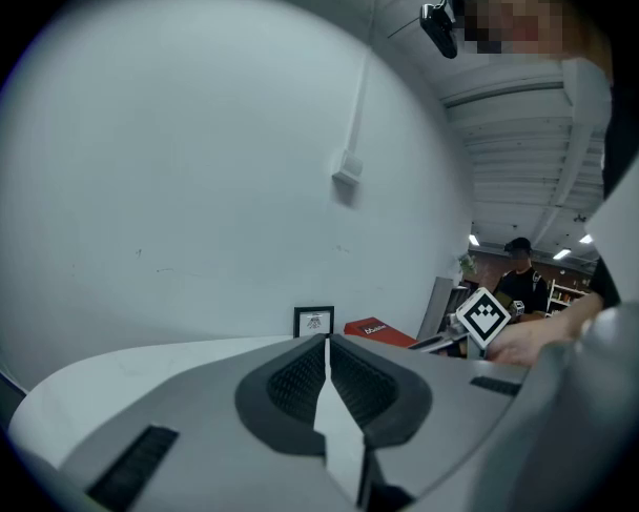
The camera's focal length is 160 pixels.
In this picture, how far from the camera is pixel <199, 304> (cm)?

34.9cm

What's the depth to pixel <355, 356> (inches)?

2.9in

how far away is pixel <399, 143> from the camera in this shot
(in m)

0.626m

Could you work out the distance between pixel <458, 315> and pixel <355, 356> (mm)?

217mm

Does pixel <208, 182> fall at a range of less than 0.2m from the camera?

no

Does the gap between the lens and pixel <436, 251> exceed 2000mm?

no

